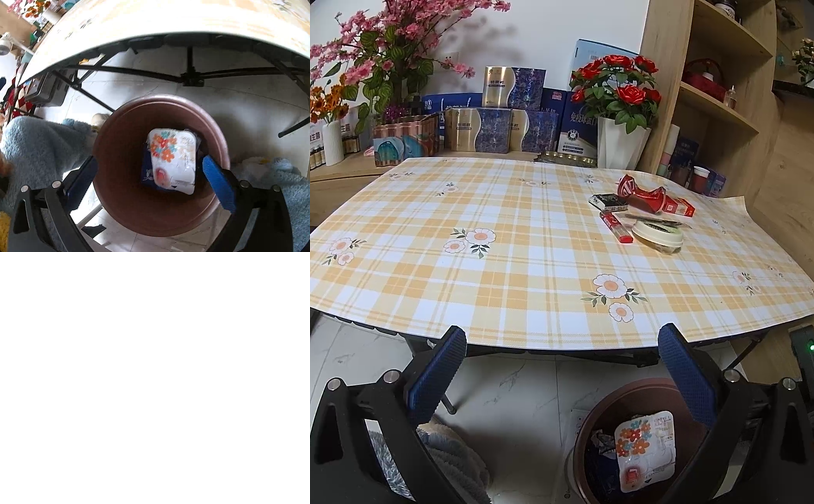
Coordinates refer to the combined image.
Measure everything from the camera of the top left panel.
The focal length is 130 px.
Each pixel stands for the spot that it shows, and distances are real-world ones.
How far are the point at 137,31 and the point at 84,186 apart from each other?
0.387 ft

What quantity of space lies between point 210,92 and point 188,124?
36.0cm

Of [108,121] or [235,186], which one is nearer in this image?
[235,186]

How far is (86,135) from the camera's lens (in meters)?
0.404

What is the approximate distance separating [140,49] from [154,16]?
1.21 inches

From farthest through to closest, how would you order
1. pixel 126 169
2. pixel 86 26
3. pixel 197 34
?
pixel 126 169
pixel 86 26
pixel 197 34

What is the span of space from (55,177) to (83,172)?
0.860 ft

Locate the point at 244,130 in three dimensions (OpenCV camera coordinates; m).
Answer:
(0.372, 0.020, 0.459)

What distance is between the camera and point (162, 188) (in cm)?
32.2

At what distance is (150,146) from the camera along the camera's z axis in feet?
1.001

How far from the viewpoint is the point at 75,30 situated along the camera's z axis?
5.37 inches

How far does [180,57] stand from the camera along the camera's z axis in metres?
0.627

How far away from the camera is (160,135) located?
0.288 m

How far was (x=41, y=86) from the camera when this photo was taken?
70.9 centimetres

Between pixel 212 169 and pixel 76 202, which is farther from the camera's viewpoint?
pixel 212 169

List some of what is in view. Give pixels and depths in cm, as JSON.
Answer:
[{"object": "flowered packet", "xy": [173, 162], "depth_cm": 28.2}, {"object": "brown bin", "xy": [116, 146], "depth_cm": 30.0}]

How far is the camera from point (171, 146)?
279 mm

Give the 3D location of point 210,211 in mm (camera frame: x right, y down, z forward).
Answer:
(85, 131, 157)
